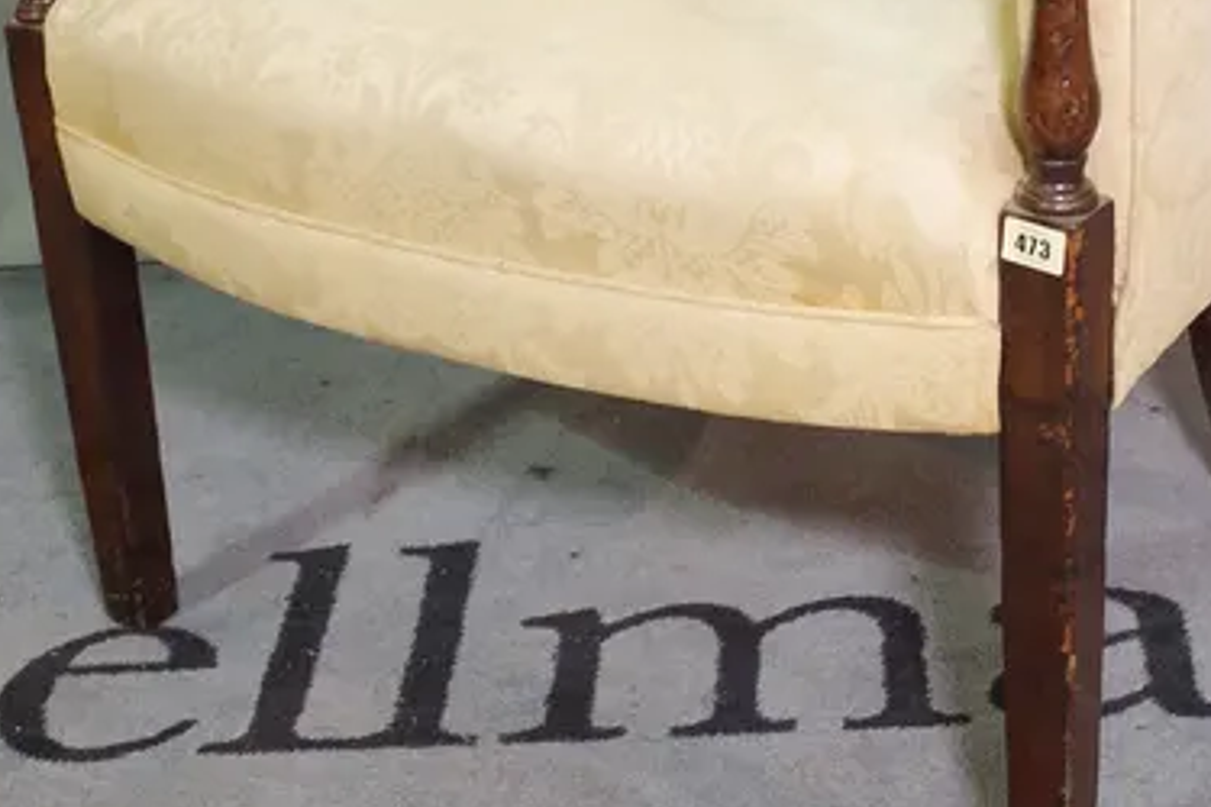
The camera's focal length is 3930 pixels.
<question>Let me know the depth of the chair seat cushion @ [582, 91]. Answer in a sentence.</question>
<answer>The depth is 1.84 m.</answer>
